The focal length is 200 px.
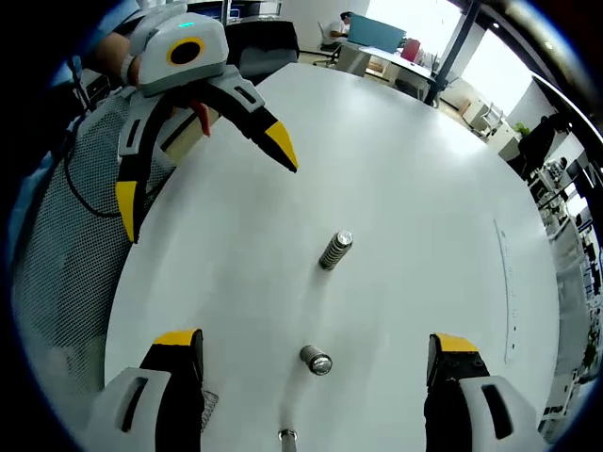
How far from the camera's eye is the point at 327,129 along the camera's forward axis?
0.295 meters

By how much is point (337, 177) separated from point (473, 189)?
323mm

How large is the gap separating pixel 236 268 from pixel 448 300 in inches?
9.85

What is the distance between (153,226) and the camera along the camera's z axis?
0.599 feet

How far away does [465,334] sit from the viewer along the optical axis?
183mm

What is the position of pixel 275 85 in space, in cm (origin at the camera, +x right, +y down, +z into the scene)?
(-8.0, -35.8, 35.7)

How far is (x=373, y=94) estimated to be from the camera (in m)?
0.414

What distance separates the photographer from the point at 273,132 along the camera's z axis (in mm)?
157

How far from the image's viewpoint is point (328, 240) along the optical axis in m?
0.210

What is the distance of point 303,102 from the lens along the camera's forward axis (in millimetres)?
329

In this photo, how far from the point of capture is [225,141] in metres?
0.252

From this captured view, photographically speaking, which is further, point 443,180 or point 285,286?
point 443,180

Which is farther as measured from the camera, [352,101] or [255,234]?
[352,101]

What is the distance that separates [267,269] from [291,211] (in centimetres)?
7.1

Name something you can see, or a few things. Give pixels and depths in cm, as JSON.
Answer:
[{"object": "sprung pins", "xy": [315, 359], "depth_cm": 11.1}]

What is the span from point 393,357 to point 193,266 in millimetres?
223

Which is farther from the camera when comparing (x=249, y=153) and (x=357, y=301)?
(x=249, y=153)

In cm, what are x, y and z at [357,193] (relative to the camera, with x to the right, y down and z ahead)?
(6.0, -5.8, 24.4)
